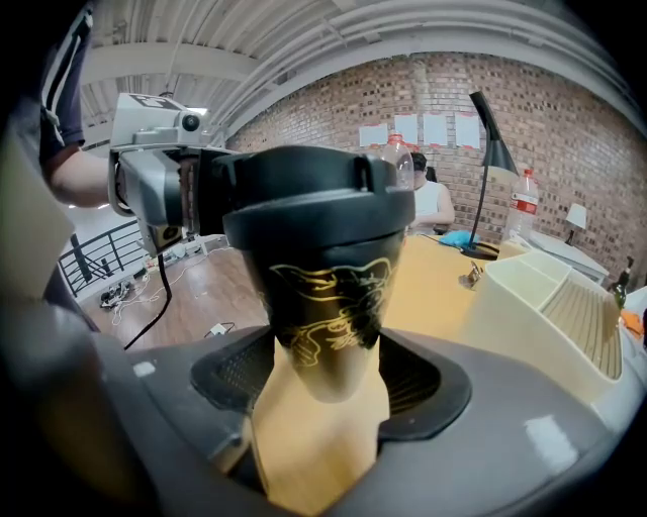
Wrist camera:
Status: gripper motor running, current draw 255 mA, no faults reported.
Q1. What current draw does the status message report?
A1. 255 mA

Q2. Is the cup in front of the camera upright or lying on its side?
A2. Upright

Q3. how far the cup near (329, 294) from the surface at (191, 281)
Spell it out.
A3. two hundred thirty-four centimetres

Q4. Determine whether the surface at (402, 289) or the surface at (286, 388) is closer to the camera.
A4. the surface at (286, 388)

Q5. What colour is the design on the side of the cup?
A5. Gold

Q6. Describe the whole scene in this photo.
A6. A dark cup with a lid is held close to the camera between the black fingers of a gripper, above a wooden table. Another gripper-like device is on the left near someone's arm, and a desk lamp, plastic bottles and a pale slotted container are on the right. A person sits in the background in front of a brick wall with sheets of paper on it.

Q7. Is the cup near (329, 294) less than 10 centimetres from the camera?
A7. yes

